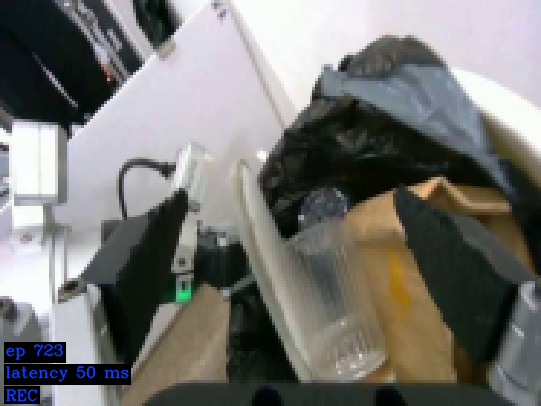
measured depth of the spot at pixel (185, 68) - 66 centimeters
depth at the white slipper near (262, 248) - 20 centimeters
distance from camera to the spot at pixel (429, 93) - 15 centimeters
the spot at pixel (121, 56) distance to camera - 203 centimeters
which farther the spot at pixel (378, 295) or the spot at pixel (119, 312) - the spot at pixel (378, 295)
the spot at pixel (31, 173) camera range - 18 centimeters
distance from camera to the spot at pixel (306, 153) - 23 centimeters
